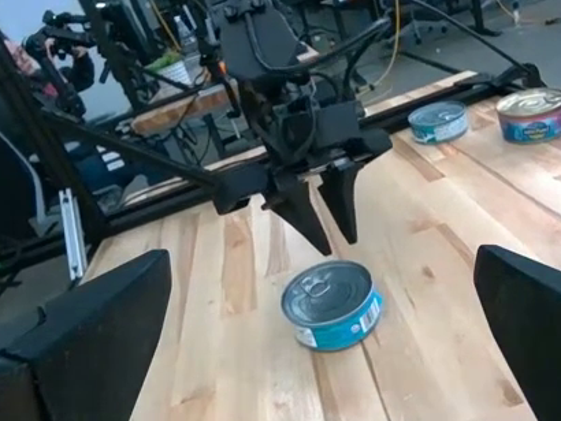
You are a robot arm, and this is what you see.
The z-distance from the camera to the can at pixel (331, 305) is 38.6 centimetres.
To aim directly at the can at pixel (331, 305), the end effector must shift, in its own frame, down.
